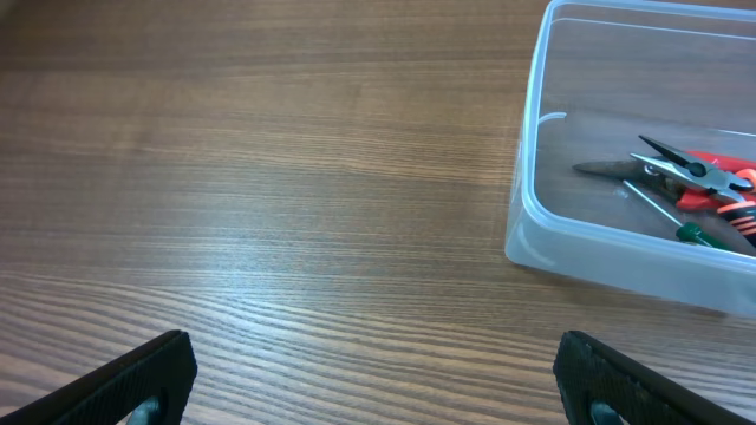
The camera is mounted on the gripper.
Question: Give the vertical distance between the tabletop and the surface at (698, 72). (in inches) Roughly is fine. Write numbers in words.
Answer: Two inches.

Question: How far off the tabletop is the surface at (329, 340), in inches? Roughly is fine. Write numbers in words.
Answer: Zero inches.

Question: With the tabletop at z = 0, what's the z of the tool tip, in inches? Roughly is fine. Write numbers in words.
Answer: Seven inches.

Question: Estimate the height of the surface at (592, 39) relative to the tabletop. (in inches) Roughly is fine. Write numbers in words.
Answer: Three inches.

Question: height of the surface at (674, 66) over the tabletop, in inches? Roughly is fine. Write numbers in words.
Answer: Two inches.

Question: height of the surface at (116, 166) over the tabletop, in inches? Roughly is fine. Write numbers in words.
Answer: Zero inches.

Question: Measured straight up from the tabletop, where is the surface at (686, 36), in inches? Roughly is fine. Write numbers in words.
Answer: Three inches.

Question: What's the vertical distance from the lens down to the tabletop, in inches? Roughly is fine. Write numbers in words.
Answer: Eleven inches.

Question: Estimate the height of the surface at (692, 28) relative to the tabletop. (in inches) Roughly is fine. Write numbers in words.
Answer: Three inches.

